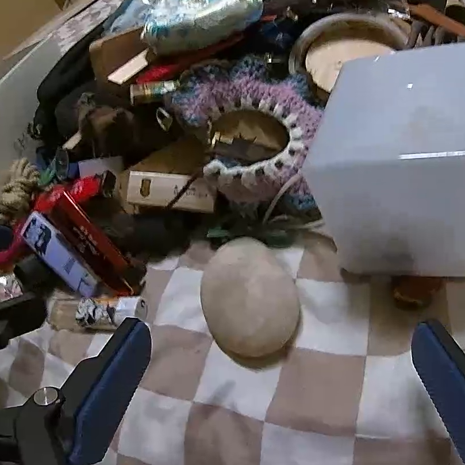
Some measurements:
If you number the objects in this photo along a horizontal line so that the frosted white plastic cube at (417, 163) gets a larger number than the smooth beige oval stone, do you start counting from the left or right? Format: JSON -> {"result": "left"}
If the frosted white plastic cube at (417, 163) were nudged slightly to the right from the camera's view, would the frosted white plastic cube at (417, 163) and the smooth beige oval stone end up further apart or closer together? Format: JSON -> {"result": "further apart"}
